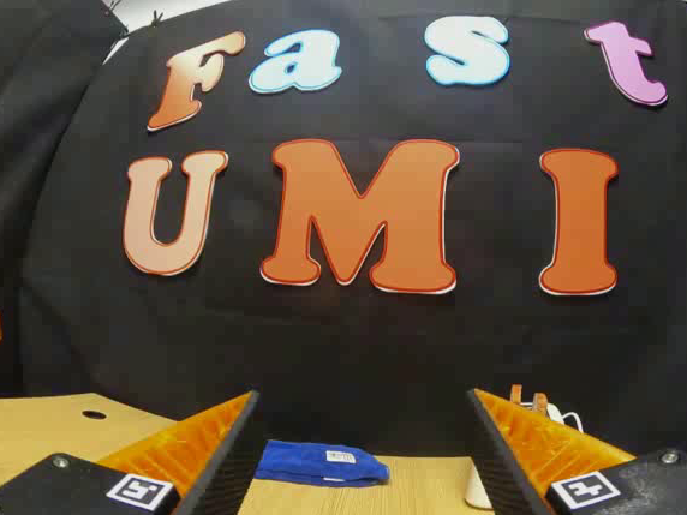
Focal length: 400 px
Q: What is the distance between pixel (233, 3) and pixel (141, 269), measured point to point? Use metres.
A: 0.719 m
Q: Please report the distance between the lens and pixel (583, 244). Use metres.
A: 0.412 m
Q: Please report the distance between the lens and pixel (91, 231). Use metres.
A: 0.622 m
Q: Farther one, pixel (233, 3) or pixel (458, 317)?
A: pixel (233, 3)
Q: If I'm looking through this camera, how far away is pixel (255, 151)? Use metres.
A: 0.556 m
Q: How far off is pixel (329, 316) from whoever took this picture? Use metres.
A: 0.488 m
